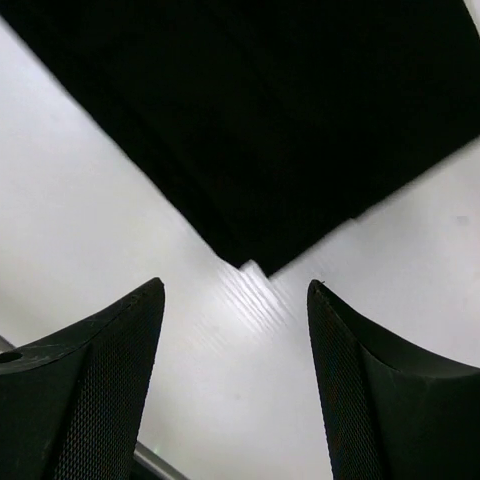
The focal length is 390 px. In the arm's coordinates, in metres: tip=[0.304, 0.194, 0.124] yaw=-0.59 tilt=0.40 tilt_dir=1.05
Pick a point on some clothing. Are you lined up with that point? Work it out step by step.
Clothing: pixel (275, 115)
Where the gripper would land: (246, 197)
Error right in the image ~ 0.017 m
Error up in the image ~ 0.047 m
Image right, in the arm's axes = (cos(yaw), sin(yaw)) = (cos(-0.59), sin(-0.59)) = (0.831, -0.556)
Image up, in the arm's axes = (-sin(yaw), cos(yaw)) = (0.556, 0.831)
Move = error right * image right + error up * image up = 0.017 * (0.831, -0.556) + 0.047 * (0.556, 0.831) = (0.040, 0.030) m
Goal = tip + move = (0.304, 0.194) + (0.040, 0.030) = (0.344, 0.224) m
Length of the move = sqrt(0.040**2 + 0.030**2) = 0.050 m
Lined up (within 0.02 m)? 0.050 >= 0.02, so no
